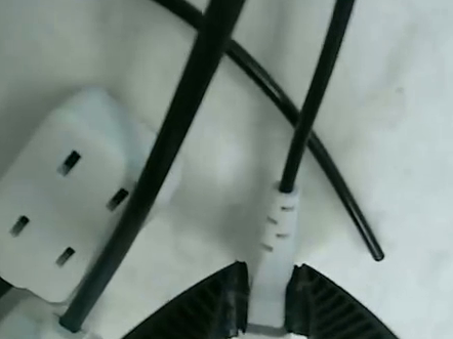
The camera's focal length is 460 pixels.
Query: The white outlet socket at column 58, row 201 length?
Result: ~5.2 cm
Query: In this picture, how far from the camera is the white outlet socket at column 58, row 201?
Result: ~10.7 cm
